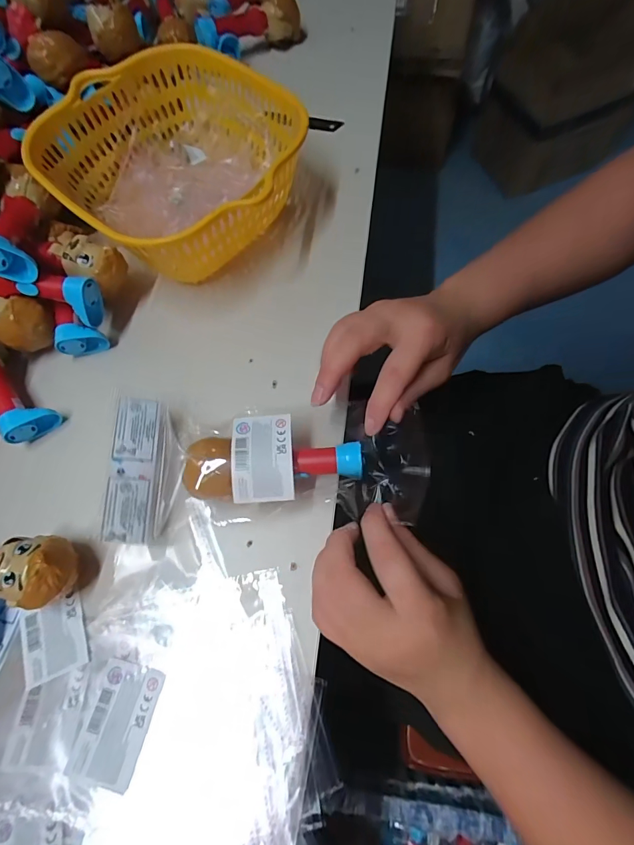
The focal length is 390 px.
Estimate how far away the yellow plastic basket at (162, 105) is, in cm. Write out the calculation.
Edges: (73, 78), (277, 218)
Real size ≈ 22.1 cm
Size in pixels = √((277 - 73)² + (218 - 78)²) = 247 px
Depth = focal length · real size / size in pixels = 390 · 22.1 / 247 = 34.9 cm
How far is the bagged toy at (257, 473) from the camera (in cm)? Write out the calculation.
Edges: (110, 469), (429, 475)
Real size ≈ 22.2 cm
Size in pixels = √((429 - 110)² + (475 - 469)²) = 319 px
Depth = focal length · real size / size in pixels = 390 · 22.2 / 319 = 27.1 cm
